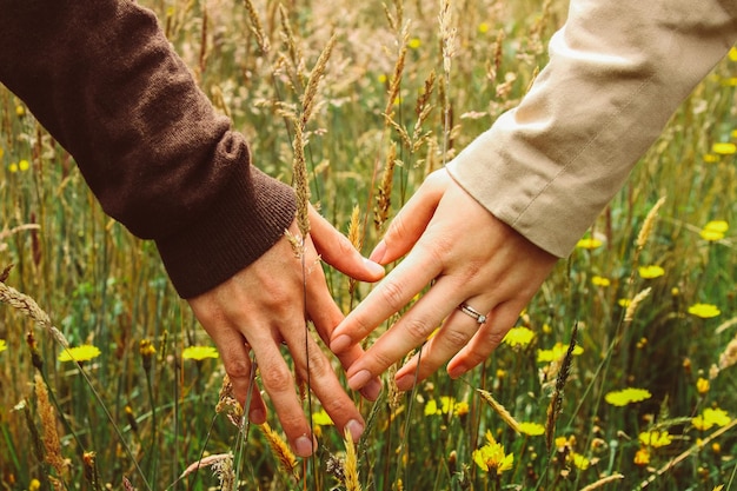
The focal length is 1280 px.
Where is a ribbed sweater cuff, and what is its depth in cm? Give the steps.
Position in the image: (228, 233)
Opposite edges: (172, 280), (286, 185)
Span in pixels = √((286 − 172)² + (280 − 185)²) = 148 px
Actual span ≈ 8.5 cm
Depth = focal length × actual span / span in pixels = 1280 × 8.5 / 148 = 73.5 cm
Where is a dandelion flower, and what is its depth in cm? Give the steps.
Position in the image: (626, 396)
Opposite edges: (604, 399), (650, 393)
Span in pixels = √((650 − 604)² + (399 − 393)²) = 46 px
Actual span ≈ 3.5 cm
Depth = focal length × actual span / span in pixels = 1280 × 3.5 / 46 = 97.4 cm
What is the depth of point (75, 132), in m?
0.733
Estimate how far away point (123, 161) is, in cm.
71.9
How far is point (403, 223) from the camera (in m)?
0.764
